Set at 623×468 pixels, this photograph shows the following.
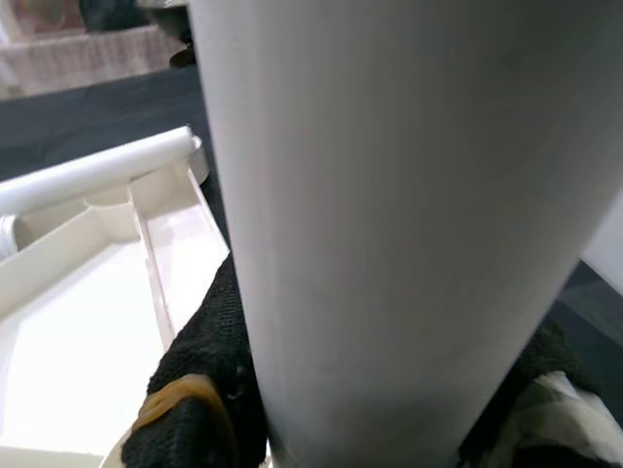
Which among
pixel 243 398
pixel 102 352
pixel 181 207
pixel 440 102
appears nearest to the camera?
pixel 440 102

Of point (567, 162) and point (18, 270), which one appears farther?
point (18, 270)

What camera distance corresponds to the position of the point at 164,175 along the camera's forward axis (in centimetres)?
31.9

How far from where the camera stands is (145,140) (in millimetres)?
316

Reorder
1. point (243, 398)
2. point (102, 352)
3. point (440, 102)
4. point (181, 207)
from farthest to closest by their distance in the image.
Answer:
point (181, 207)
point (102, 352)
point (243, 398)
point (440, 102)

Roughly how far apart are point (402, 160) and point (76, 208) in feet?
1.090

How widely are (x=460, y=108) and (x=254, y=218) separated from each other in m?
0.026

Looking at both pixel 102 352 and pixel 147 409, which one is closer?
pixel 147 409

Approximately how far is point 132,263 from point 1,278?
85 mm

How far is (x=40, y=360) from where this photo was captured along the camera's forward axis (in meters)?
0.212

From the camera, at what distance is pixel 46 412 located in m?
0.186

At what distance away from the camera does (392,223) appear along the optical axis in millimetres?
41

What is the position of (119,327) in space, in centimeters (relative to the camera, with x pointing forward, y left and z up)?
(22.4, 11.0, -5.6)

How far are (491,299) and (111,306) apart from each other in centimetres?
24.0

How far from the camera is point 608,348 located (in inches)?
7.81

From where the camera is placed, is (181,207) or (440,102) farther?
(181,207)

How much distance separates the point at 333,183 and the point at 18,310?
0.279 meters

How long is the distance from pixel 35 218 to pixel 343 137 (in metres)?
0.322

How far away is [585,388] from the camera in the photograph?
58 millimetres

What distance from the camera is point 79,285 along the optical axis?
0.254 meters

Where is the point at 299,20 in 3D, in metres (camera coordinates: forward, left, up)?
(0.034, 0.001, 0.018)

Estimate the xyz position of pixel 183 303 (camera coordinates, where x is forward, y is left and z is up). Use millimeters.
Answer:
(222, 72, -42)

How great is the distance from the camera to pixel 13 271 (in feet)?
0.867
